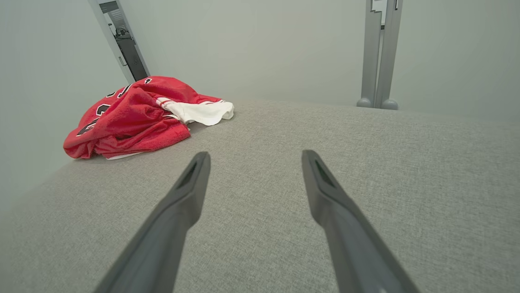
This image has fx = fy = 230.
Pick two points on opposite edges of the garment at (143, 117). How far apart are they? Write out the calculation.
True size ≈ 27.9 cm
Edges: (66, 152), (198, 93)
Size in pixels = sqrt((198 - 66)^2 + (152 - 93)^2) = 145 px
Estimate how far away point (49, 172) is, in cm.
72.5
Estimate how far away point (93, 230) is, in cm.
26.7
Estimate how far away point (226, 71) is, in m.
0.88
